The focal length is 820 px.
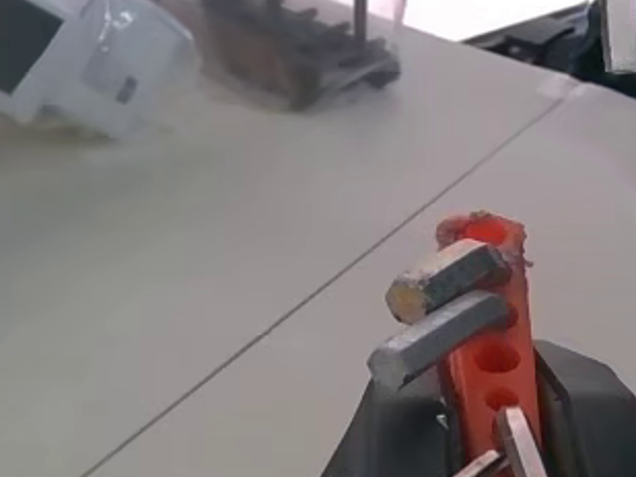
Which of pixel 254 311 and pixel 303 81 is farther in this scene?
pixel 303 81

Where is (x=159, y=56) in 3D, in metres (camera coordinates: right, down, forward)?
(-0.091, -0.106, 0.496)

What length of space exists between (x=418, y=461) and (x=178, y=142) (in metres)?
0.46

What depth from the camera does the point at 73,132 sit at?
504 millimetres

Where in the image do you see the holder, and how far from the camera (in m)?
[486,428], 0.073 m

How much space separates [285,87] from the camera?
0.56 metres

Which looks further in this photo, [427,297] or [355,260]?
[355,260]

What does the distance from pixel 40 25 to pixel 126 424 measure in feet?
0.72

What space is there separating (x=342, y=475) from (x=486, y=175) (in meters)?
0.47

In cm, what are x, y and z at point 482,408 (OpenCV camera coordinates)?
(1.6, 1.6, 7.4)

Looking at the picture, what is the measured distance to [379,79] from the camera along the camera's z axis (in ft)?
2.02

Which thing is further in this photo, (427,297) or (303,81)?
(303,81)

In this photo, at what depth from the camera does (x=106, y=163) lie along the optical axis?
0.48 metres

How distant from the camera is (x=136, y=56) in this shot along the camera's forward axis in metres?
0.48

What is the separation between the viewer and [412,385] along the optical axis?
3.05 inches

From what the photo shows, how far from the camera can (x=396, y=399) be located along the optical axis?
75 millimetres

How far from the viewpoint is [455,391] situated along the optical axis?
7.8 centimetres

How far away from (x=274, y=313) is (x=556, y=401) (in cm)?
30.3
